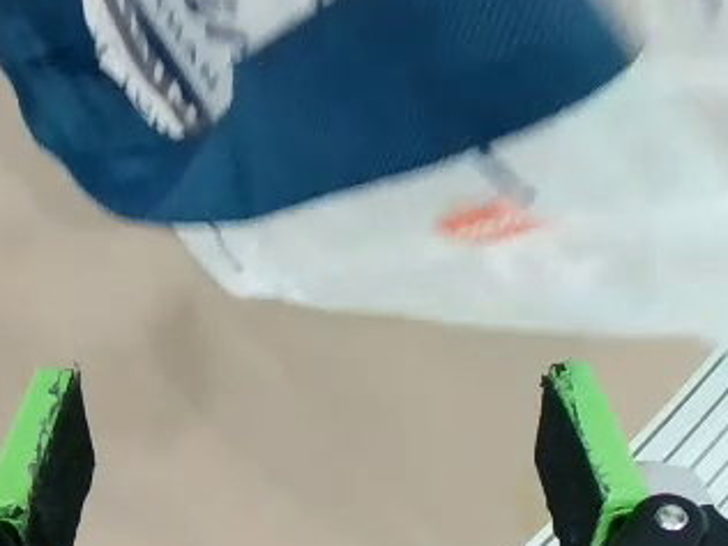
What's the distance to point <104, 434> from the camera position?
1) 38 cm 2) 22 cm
1)
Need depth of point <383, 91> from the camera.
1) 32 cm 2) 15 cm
2)
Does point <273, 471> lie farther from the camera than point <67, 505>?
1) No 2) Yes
2)
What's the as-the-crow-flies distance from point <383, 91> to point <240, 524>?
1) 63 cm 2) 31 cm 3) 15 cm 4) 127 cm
2)
